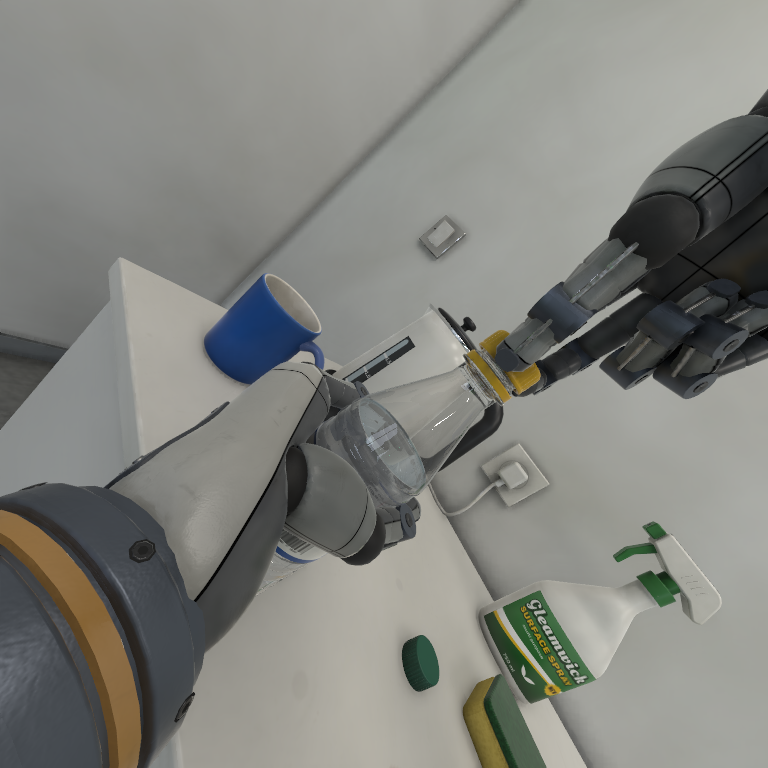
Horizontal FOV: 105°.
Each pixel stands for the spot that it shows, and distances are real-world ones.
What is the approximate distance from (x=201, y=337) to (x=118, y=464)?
138 millimetres

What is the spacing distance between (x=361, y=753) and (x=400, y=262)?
2.656 ft

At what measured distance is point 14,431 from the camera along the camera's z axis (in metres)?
0.332

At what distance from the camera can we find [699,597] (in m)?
0.328

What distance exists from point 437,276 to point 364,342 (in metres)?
0.243

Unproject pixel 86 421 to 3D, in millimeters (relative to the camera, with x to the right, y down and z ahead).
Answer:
(-263, 33, 259)

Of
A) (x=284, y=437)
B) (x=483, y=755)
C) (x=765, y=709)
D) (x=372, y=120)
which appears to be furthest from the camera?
(x=372, y=120)

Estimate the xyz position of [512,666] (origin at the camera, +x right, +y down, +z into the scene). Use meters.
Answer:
(0.163, 0.359, 0.373)

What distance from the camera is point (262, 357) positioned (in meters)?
0.293

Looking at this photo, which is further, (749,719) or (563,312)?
(749,719)

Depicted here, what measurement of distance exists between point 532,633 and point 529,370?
16.59 inches

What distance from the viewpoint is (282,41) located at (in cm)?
65.6

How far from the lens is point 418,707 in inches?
9.52

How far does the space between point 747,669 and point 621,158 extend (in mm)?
849

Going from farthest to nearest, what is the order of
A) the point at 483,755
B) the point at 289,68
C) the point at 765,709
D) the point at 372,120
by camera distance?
1. the point at 372,120
2. the point at 289,68
3. the point at 765,709
4. the point at 483,755

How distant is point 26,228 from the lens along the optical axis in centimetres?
70.3

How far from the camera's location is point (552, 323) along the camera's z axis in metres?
0.109

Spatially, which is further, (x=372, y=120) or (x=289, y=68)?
(x=372, y=120)

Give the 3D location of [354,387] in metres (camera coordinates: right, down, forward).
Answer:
(-0.018, 0.002, 0.175)

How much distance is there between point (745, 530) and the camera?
1.335ft

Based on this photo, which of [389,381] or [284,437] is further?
[389,381]

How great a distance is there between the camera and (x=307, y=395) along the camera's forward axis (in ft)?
0.387

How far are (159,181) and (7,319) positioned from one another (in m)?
0.601
